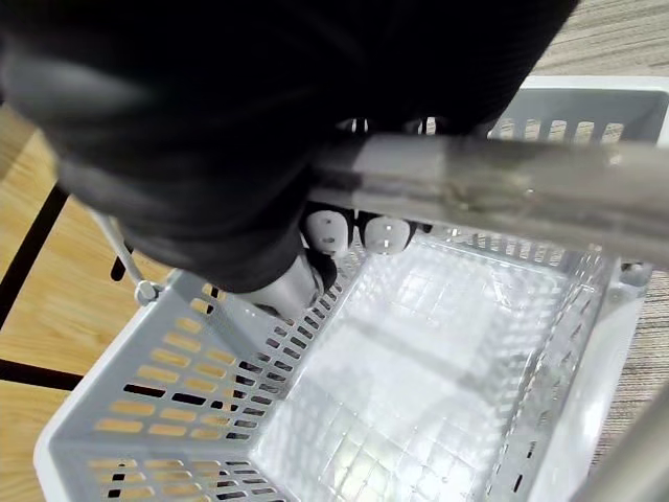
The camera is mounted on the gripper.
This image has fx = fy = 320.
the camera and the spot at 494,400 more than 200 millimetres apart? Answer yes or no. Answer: yes
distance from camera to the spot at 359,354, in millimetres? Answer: Looks like 361 millimetres.
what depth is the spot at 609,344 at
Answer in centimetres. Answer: Somewhere near 12.5 centimetres.
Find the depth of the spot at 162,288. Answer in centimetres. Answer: That's 22.6 centimetres.
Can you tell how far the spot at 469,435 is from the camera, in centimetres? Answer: Somewhere near 29.3 centimetres.
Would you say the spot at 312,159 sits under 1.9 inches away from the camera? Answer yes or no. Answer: no
